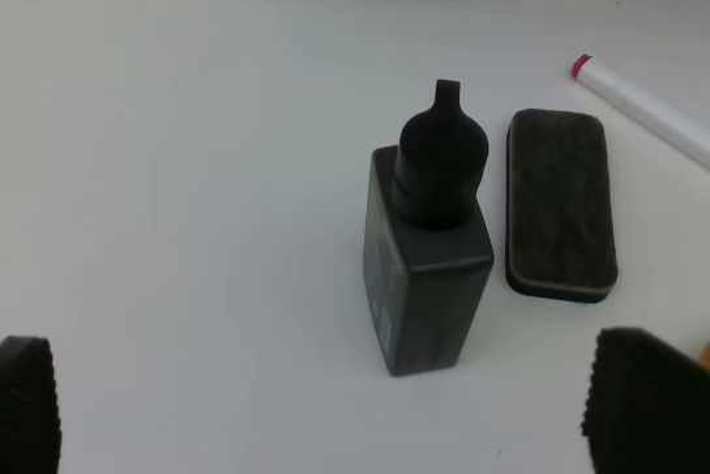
The black eraser is roughly 2.1 in across.
The distance between the lens and the dark green pump bottle is 11.8 in.
The camera is separated from the black eraser by 16.1 in.
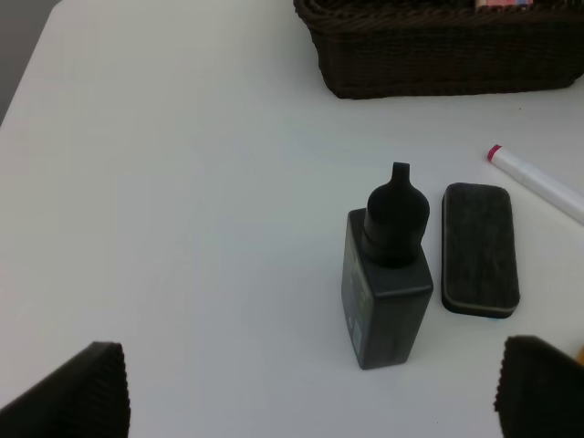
The eraser is roughly 2.0 in across.
The distance between the lens and the marker is 17.9 in.
The camera is separated from the pump bottle by 11.7 in.
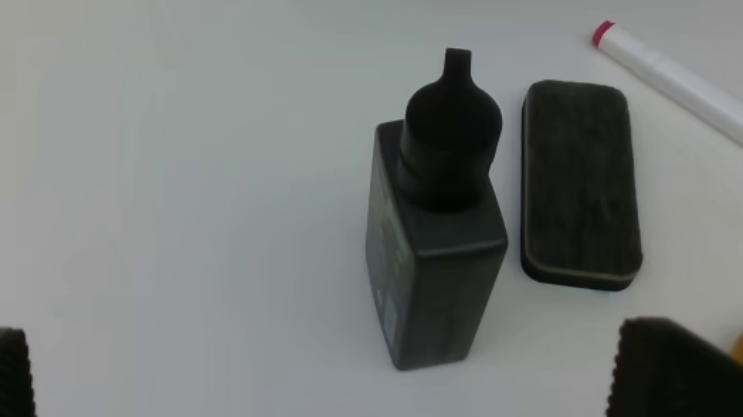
The distance between the lens and the dark green pump bottle is 11.8 in.
The camera is separated from the black eraser by 16.0 in.
